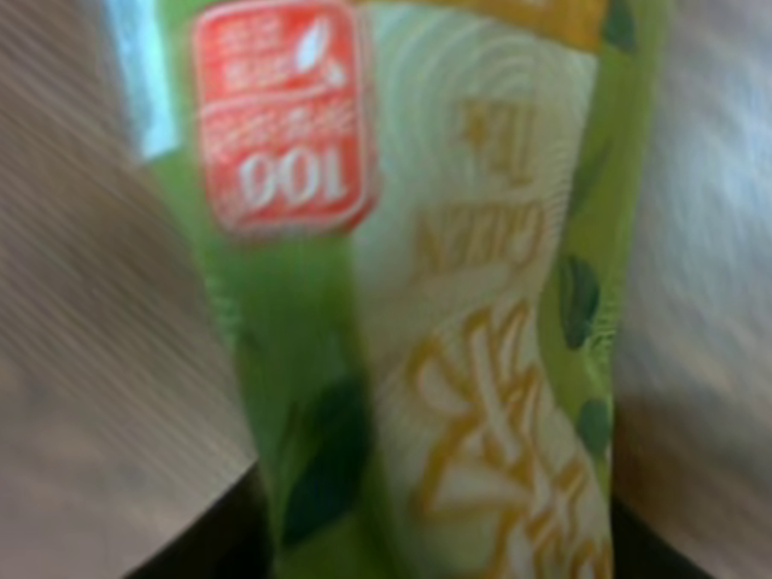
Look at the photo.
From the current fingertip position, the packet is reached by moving 0.2 cm to the left, 6.3 cm up and 1.5 cm back.
